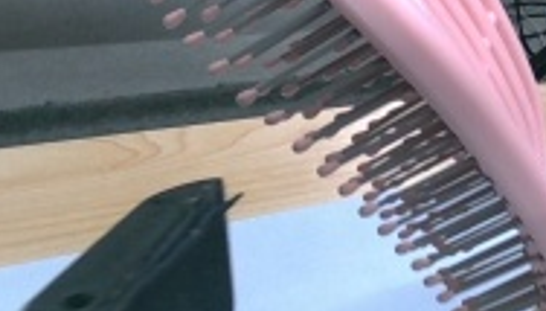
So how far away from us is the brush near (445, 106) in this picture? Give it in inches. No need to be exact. 3 inches
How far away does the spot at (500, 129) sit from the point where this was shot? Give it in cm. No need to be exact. 8 centimetres
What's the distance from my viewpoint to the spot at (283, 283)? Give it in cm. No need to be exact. 27 centimetres
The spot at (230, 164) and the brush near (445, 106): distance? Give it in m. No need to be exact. 0.27 metres
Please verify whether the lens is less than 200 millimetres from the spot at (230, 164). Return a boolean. False
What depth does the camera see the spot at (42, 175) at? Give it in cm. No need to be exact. 33 centimetres
